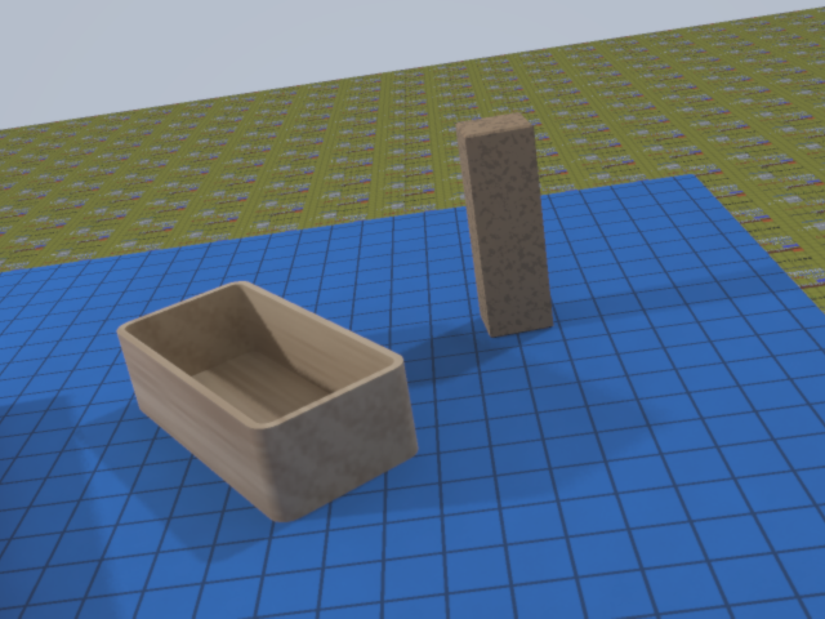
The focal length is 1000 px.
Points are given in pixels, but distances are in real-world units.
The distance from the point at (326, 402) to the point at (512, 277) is 10 cm.
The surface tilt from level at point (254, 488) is 90 degrees.
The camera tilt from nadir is 66 degrees.
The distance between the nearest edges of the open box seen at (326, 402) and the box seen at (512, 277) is 6 cm.
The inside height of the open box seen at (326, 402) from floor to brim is 3 cm.
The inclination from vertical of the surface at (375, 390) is 0 degrees.
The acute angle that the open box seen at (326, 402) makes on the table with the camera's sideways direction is 53 degrees.
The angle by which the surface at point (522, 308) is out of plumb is 0 degrees.
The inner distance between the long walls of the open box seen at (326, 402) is 4 cm.
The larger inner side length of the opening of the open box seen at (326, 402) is 10 cm.
